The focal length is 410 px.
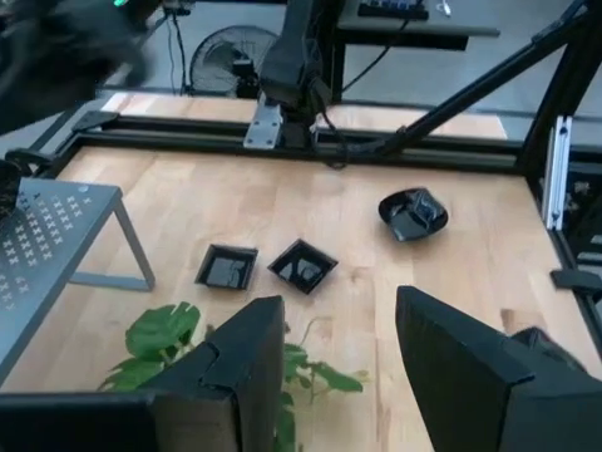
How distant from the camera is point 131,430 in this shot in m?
0.036

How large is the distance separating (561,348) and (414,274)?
0.166 meters

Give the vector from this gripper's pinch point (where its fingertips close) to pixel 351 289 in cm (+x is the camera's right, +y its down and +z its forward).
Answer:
(5.0, 5.5, 37.0)

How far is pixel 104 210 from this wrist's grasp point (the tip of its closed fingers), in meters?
0.303

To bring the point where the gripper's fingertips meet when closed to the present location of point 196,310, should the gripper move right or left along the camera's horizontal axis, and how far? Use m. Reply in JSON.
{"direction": "left", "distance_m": 0.088}

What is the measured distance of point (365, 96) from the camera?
2.415 m

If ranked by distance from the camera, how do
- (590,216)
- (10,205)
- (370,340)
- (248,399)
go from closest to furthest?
(248,399) → (10,205) → (370,340) → (590,216)

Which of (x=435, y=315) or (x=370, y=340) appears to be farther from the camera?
(x=370, y=340)

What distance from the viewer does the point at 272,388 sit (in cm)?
8.6

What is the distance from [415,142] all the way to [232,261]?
339 millimetres

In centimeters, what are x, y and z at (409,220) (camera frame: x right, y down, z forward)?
(14.1, -0.7, 53.0)

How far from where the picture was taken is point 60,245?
317 mm

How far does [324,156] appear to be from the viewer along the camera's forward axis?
646 mm

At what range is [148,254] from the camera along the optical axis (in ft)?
1.688

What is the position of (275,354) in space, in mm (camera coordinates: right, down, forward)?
(-6, 28, 88)

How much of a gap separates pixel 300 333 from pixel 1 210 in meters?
0.298

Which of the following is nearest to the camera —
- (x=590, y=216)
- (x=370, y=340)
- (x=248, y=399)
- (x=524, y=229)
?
(x=248, y=399)

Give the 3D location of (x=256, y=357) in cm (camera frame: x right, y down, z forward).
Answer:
(-0.8, 2.3, 7.1)

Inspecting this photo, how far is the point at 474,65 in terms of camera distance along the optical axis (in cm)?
271.3

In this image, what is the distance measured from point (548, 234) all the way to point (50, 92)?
581 mm

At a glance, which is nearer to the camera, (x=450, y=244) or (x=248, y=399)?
(x=248, y=399)

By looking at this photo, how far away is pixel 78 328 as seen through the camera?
0.438 meters

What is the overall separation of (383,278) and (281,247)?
0.133 meters

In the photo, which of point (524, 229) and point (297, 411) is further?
point (524, 229)

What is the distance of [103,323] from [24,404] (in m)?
0.460

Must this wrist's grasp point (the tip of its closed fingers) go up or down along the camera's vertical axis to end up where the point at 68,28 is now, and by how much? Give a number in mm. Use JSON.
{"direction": "up", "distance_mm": 142}

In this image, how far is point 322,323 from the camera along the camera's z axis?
1.465ft
